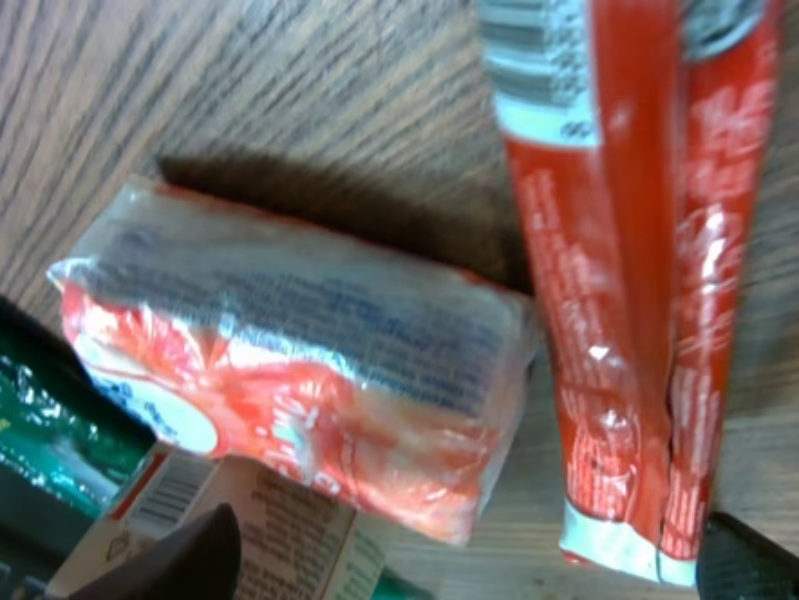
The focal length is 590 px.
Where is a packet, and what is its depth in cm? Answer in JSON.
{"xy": [302, 351], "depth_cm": 8.1}
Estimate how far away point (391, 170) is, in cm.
8.6
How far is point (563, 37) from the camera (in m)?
0.051
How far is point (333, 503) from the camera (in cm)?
13.2
